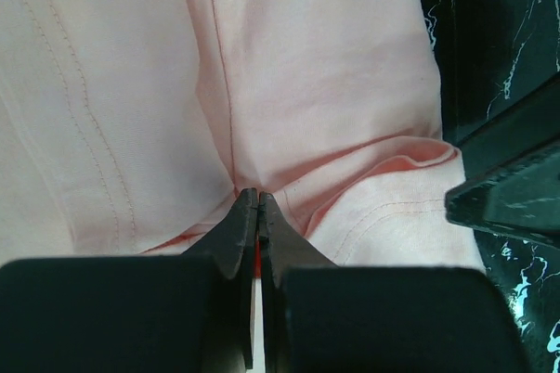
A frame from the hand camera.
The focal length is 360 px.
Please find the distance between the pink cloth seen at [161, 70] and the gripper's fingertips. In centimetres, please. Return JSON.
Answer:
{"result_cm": 6.4}
